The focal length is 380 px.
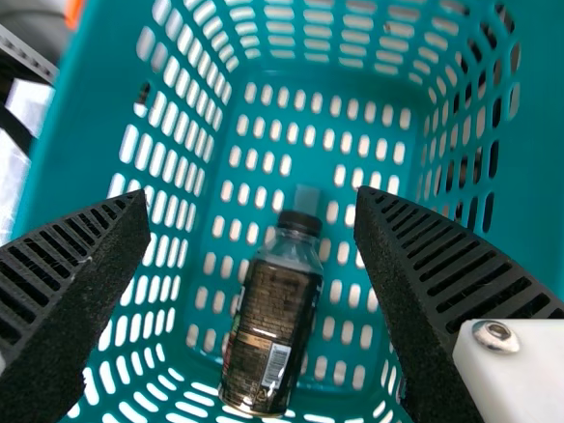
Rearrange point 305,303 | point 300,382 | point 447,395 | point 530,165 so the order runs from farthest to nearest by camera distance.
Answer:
point 300,382 > point 305,303 > point 530,165 > point 447,395

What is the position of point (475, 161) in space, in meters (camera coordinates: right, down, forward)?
(0.133, -0.034, 0.259)

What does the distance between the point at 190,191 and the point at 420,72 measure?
9.46 inches

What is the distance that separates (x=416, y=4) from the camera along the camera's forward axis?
28.2 centimetres

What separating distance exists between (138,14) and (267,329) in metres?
0.24

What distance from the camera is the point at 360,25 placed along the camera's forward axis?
321 mm

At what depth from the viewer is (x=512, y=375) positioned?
2.48 inches

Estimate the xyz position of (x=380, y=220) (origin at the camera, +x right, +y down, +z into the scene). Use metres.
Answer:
(0.029, 0.003, 0.113)

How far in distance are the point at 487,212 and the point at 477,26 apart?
14.0 cm

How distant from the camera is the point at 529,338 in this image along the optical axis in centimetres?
6.8

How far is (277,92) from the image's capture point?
15.90 inches

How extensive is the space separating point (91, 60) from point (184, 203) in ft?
0.51

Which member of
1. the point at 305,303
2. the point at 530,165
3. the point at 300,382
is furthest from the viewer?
the point at 300,382

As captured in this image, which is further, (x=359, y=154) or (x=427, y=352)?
(x=359, y=154)

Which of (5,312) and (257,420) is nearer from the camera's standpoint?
(5,312)

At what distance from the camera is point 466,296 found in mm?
86

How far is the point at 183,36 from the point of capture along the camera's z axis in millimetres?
289

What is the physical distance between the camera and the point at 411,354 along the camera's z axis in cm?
9.0

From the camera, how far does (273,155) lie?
395mm

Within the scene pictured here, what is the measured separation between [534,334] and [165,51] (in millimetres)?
280

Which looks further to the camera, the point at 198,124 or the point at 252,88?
the point at 252,88

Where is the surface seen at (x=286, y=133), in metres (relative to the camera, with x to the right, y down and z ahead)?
(0.005, -0.082, 0.397)

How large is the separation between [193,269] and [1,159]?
0.35 meters
